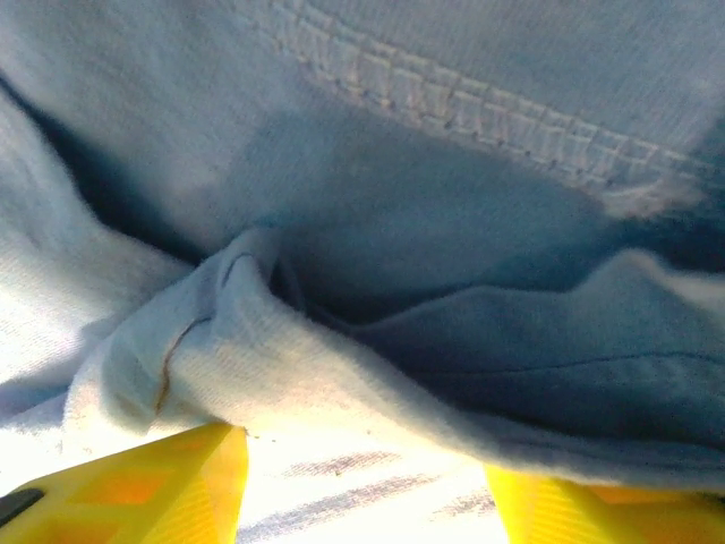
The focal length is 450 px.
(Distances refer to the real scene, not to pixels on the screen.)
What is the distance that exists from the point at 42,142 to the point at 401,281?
2.40 inches

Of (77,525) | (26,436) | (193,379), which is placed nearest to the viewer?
(77,525)

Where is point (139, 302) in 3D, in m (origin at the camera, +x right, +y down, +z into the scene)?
(-0.043, 0.005, 0.085)

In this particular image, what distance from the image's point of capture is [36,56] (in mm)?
61

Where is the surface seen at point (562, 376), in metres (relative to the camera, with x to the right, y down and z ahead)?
(0.033, 0.017, 0.074)

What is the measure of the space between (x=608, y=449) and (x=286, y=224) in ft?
0.215

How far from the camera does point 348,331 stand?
3.09 inches

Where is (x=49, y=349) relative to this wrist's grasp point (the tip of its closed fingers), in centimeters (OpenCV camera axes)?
(-7.0, -1.9, 0.3)

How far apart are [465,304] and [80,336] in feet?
0.259

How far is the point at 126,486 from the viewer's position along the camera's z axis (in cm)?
7.0

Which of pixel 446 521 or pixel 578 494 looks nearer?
pixel 578 494

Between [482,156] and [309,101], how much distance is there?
0.083ft

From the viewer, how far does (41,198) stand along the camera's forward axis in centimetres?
7.4

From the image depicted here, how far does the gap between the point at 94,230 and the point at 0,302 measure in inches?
1.25

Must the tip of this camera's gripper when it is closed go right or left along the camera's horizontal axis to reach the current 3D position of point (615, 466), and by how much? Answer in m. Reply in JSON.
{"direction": "right", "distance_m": 0.039}

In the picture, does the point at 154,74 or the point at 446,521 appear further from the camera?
the point at 446,521

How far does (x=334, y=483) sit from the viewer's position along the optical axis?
0.114m

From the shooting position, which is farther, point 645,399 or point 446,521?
point 446,521

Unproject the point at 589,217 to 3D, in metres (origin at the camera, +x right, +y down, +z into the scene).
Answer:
(0.033, -0.009, 0.065)

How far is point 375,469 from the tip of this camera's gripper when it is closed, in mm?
22

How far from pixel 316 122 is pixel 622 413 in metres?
0.068

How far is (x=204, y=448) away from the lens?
0.251 feet

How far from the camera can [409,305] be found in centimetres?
7.7

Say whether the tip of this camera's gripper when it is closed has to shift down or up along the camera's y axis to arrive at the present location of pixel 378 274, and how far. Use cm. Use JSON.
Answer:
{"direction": "up", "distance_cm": 3.5}

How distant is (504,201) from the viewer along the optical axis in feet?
0.217

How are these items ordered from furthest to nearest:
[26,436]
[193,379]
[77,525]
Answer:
[26,436] > [193,379] > [77,525]

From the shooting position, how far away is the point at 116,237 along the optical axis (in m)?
0.077
